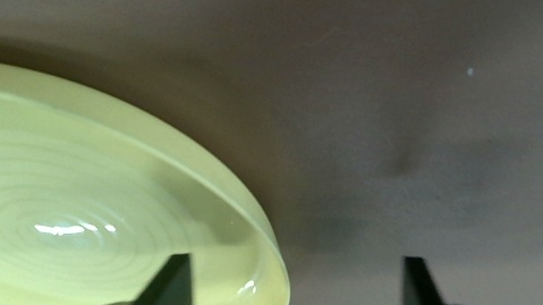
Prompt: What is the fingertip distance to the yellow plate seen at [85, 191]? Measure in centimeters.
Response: My estimate: 8.1 centimeters.

